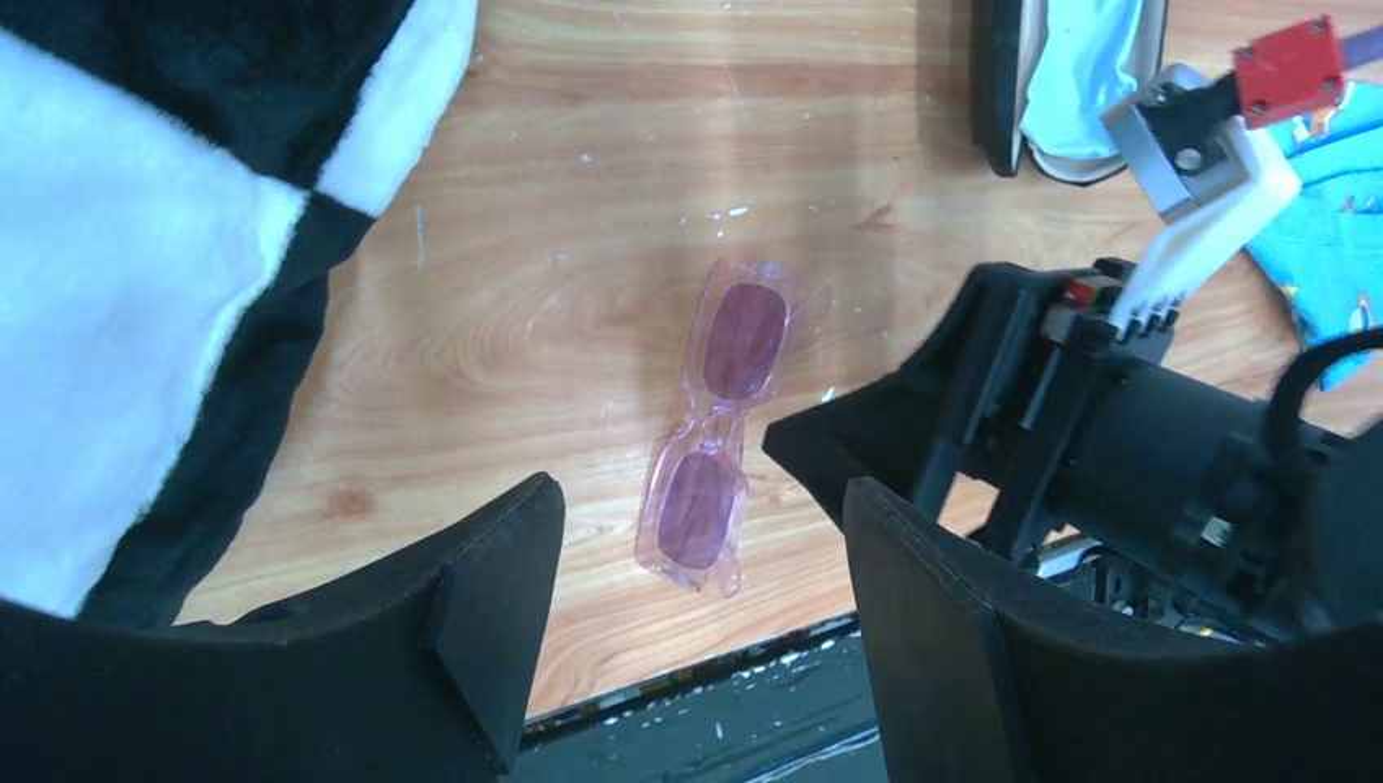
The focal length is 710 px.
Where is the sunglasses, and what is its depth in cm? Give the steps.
Location: (715, 424)
Opposite edges: (675, 583), (776, 265)
Size in pixels = sqrt((776 - 675)^2 + (583 - 265)^2) = 334 px
Real size: about 15.5 cm
Depth = focal length * real size / size in pixels = 710 * 15.5 / 334 = 32.9 cm
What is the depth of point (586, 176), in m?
0.281
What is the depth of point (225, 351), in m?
0.178
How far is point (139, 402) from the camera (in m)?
0.148
